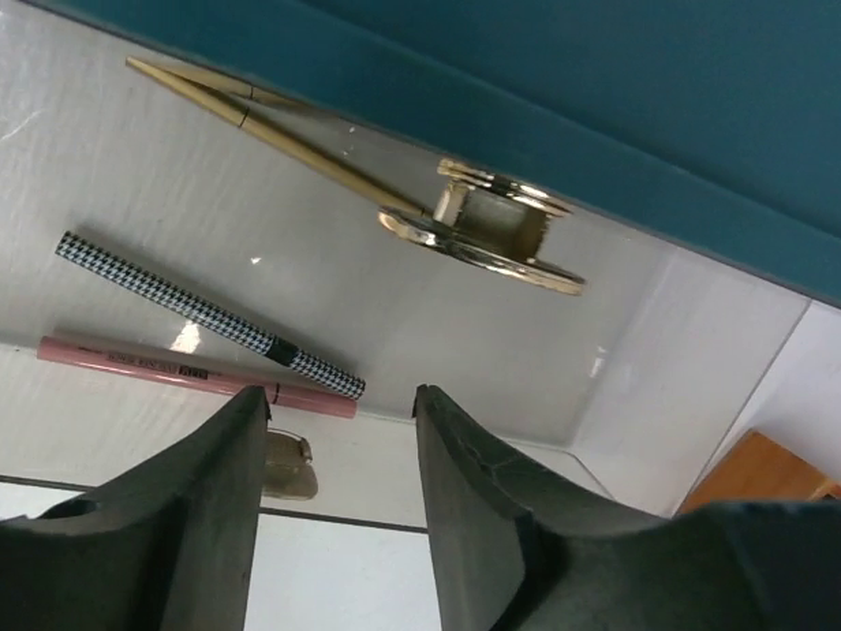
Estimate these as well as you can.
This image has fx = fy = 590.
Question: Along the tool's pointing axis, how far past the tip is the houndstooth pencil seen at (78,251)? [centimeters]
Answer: roughly 7 cm

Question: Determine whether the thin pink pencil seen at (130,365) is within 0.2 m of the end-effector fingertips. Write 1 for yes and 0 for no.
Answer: 1

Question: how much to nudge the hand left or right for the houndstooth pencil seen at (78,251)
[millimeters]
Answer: 94 mm left

